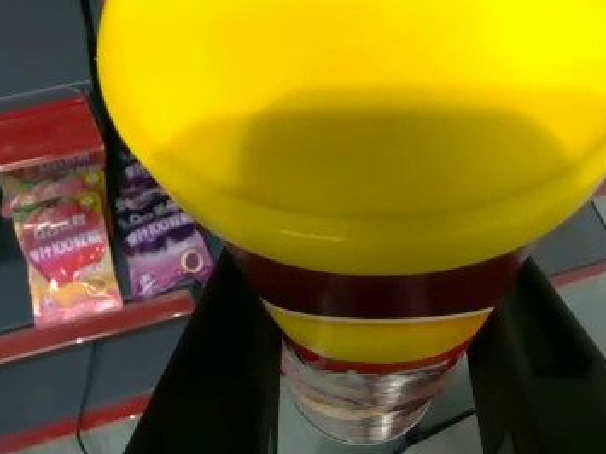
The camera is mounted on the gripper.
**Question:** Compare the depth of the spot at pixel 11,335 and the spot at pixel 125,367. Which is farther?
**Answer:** The spot at pixel 125,367.

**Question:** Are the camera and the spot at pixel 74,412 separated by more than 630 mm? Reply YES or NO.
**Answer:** YES.

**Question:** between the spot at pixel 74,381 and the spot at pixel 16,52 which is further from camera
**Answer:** The spot at pixel 74,381.

